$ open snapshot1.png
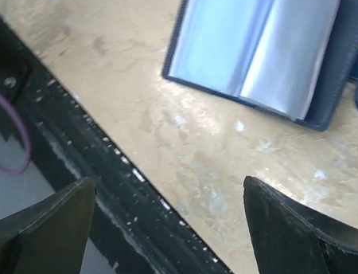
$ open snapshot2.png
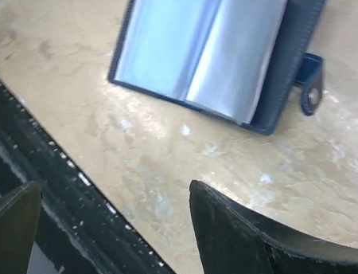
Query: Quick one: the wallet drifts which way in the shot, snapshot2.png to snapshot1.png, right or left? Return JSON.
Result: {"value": "right"}
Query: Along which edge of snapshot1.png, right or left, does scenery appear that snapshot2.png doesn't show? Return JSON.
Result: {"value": "left"}
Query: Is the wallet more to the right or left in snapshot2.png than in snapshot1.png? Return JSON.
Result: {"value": "left"}
